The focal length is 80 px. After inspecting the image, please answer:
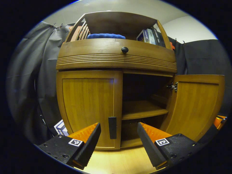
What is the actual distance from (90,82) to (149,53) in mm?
248

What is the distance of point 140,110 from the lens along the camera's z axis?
36.8 cm

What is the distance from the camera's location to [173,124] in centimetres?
25.8

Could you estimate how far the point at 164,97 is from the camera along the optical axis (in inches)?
14.19

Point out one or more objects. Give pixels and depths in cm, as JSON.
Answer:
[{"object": "brown wooden double-door shoe cabinet", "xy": [114, 58], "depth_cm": 24.3}]

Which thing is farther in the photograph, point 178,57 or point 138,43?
point 178,57

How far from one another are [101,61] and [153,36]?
415 millimetres

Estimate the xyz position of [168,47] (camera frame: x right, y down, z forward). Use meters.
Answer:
(0.274, -0.237, 0.285)

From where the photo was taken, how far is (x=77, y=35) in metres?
0.348

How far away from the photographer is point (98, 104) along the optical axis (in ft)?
0.893

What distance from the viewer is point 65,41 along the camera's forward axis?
0.807 feet

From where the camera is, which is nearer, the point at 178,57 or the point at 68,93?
the point at 68,93

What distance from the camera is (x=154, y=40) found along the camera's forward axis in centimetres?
35.7

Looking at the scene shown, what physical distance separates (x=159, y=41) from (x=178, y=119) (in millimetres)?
496

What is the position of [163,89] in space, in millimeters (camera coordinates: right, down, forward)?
(265, 17, 377)

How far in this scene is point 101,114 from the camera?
0.920 feet

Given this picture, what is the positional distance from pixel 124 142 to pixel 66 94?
45.5cm

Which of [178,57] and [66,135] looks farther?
[178,57]
